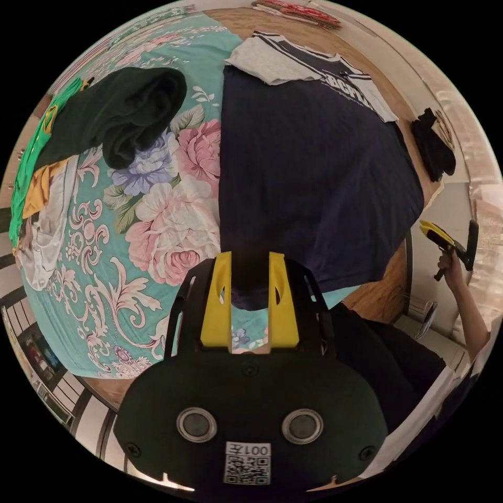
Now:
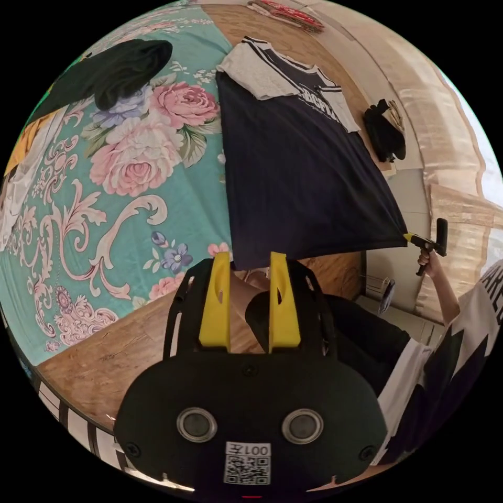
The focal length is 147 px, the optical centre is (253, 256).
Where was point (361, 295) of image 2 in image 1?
[403, 314]
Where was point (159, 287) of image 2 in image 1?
hidden
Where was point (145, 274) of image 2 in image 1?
hidden
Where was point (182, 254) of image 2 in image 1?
[240, 336]
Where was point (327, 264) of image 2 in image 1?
[372, 285]
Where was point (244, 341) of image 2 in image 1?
hidden
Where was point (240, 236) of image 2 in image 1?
hidden
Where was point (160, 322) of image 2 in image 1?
hidden
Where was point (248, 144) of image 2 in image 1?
[309, 214]
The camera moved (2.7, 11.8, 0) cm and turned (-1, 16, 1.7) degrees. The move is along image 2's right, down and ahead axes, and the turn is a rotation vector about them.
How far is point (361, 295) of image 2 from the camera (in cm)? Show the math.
In image 1: (403, 314)
Lens distortion: too large to triangulate
Depth by eye ~ 153.9 cm
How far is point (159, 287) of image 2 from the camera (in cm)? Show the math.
In image 1: hidden, so can't triangulate
Depth by eye ~ 18.0 cm
